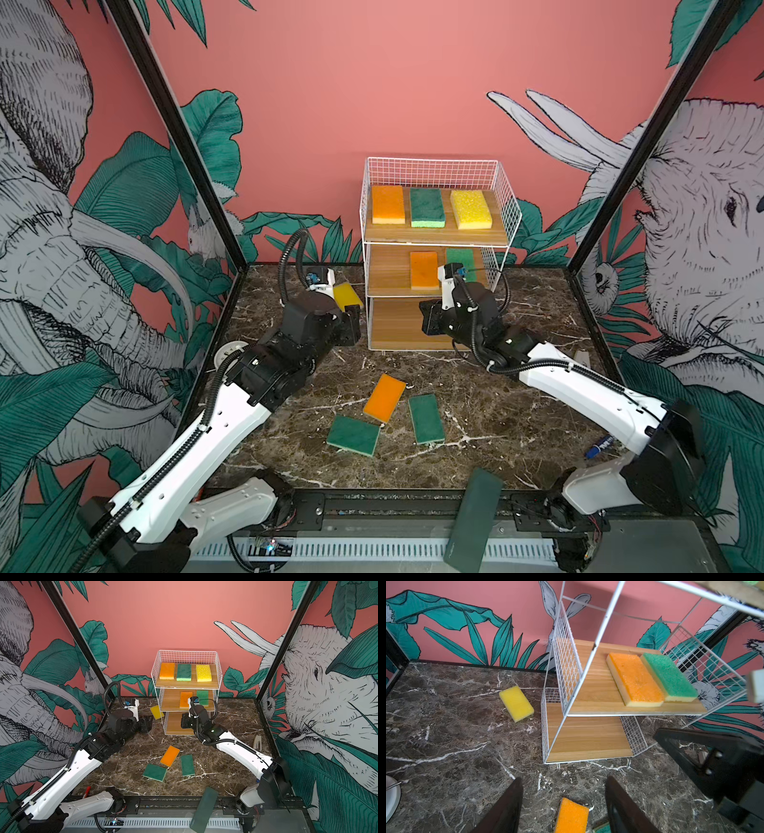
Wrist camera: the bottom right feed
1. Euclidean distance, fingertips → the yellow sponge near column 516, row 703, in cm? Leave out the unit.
40.5
